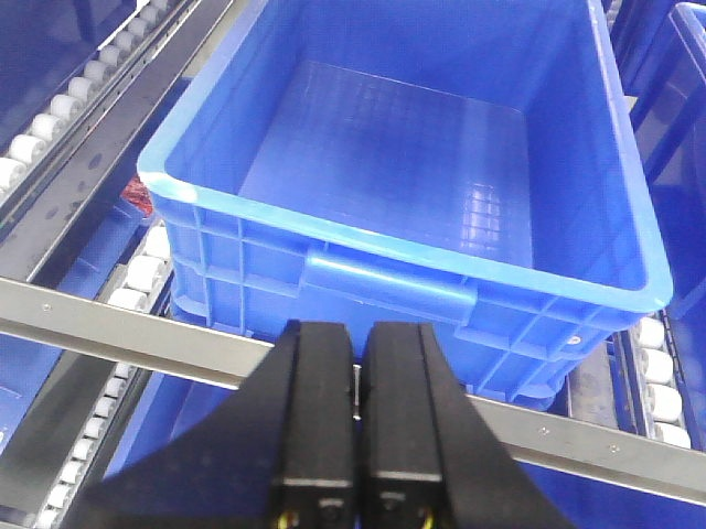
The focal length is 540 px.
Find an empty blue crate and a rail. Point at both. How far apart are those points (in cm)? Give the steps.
Empty blue crate: at (408, 153), depth ≈ 59.4 cm
Rail: at (99, 325), depth ≈ 42.4 cm
Difference in the image plane ≈ 30.7 cm
Depth difference = 59.4 − 42.4 = 17.0 cm
Straight-line distance = √(difference in the image plane² + depth difference²) = √(30.7² + 17.0²) = 35.1 cm
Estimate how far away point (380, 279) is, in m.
0.315
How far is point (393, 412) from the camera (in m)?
0.090
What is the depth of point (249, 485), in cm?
6.6
